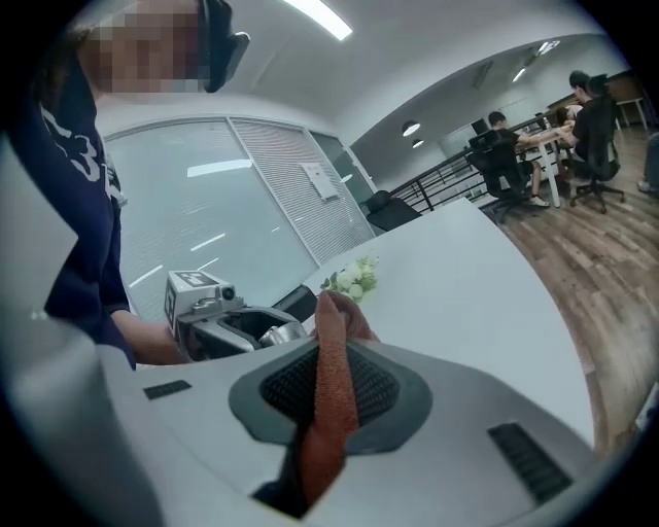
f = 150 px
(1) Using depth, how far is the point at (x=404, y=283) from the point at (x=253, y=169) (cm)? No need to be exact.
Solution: Approximately 134 cm
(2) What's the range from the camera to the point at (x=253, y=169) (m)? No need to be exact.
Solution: Approximately 1.07 m
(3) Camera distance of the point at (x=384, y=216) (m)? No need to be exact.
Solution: Approximately 1.19 m
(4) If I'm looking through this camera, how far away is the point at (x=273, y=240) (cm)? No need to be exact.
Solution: Approximately 104 cm
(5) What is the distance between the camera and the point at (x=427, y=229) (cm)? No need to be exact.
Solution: Approximately 54 cm
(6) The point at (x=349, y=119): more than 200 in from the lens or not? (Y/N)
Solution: N
